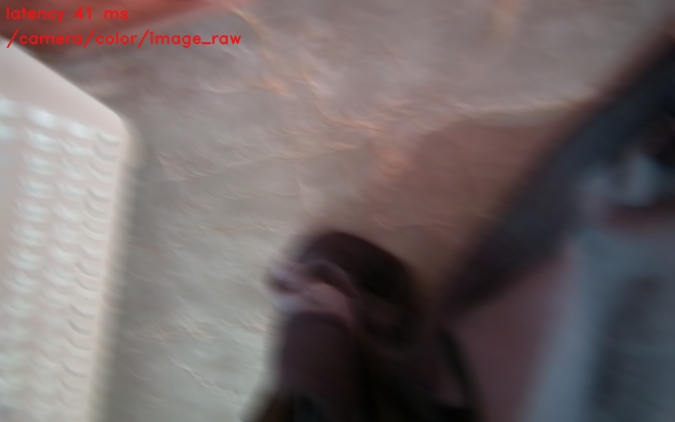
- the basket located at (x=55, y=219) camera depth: 121 mm.
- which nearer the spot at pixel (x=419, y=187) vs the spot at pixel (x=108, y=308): The spot at pixel (x=419, y=187).
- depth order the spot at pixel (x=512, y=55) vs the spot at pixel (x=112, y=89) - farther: The spot at pixel (x=112, y=89).
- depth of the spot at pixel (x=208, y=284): 133 mm.
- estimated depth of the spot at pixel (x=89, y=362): 146 mm.
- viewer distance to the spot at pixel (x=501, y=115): 86 mm.
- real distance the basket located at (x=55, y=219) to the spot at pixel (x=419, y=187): 179 mm.
